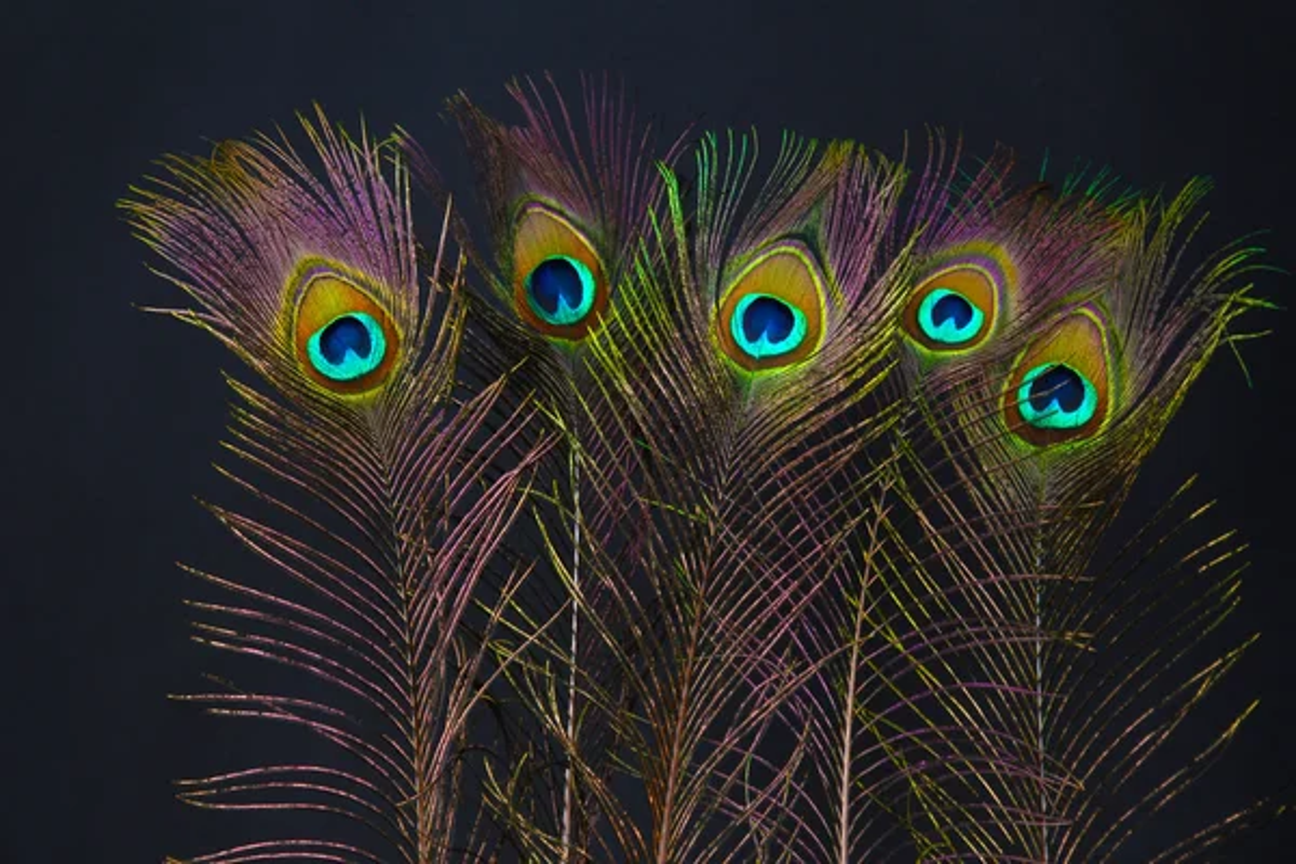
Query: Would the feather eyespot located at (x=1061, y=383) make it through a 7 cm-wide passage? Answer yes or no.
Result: yes
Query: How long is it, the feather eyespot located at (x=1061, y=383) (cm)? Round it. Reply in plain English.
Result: Roughly 4 cm.
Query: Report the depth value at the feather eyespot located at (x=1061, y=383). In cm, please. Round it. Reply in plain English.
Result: Looks like 63 cm.
